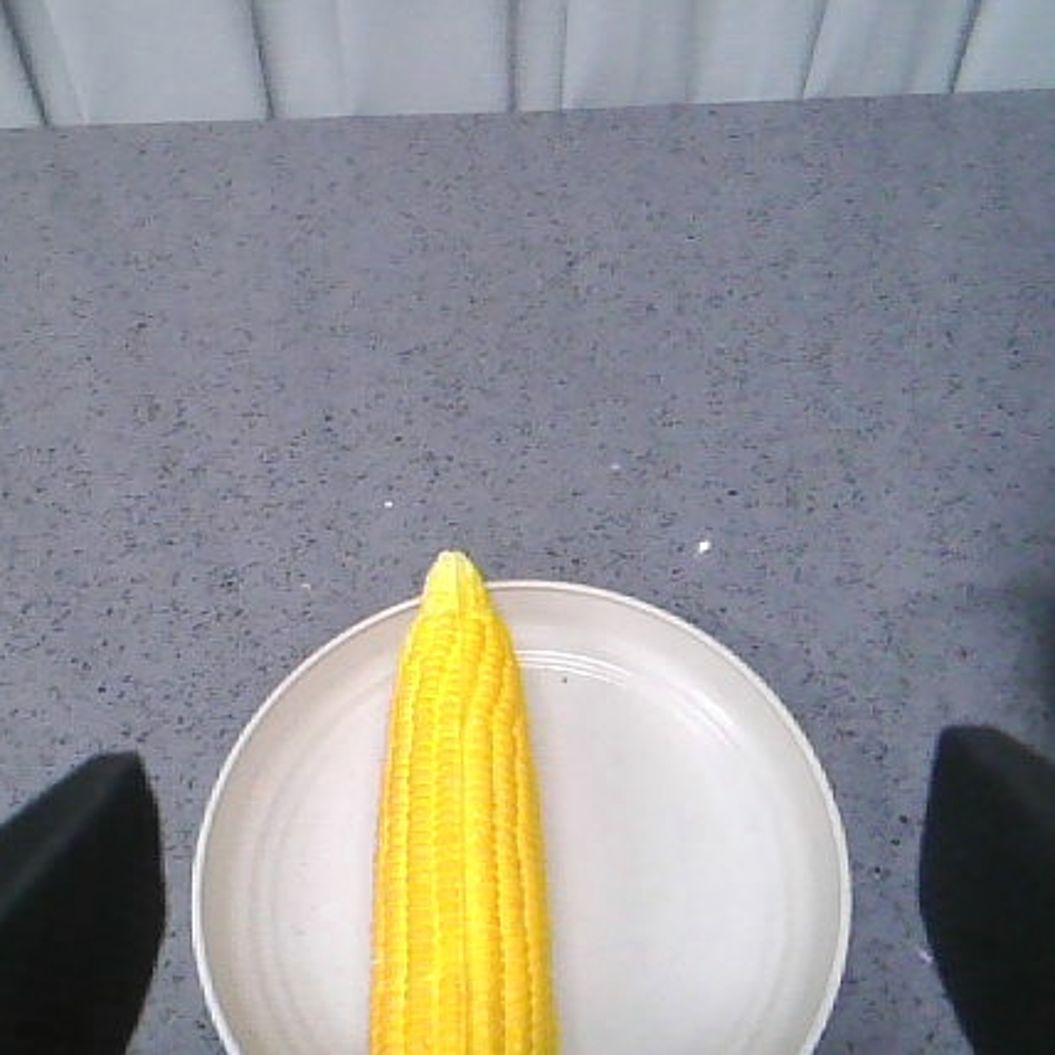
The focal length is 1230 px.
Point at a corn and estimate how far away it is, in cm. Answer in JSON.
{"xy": [459, 984], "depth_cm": 32.3}
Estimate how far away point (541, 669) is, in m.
0.432
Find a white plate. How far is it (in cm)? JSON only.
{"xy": [696, 844], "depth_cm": 39.3}
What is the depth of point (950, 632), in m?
0.454
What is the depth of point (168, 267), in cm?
58.6
